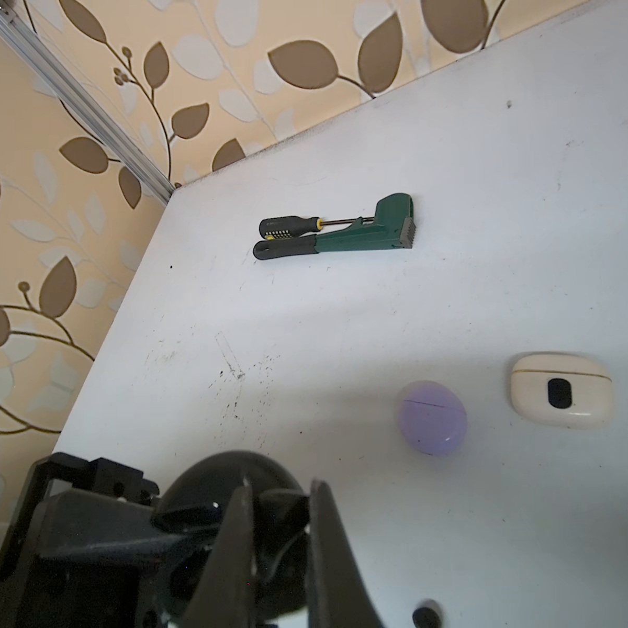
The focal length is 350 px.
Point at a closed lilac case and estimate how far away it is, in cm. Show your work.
Position in the image: (433, 417)
Opposite edges: (420, 452), (444, 387)
Apparent size = √((444 - 420)² + (452 - 387)²) = 69 px
True size ≈ 5.3 cm
Distance from the camera = focal length · true size / apparent size = 350 · 5.3 / 69 = 26.9 cm
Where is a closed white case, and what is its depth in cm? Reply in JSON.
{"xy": [562, 397], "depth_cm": 22.8}
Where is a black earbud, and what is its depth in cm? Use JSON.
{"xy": [281, 514], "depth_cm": 9.3}
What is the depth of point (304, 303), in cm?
41.8
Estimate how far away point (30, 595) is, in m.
0.12
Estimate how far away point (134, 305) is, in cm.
64.4
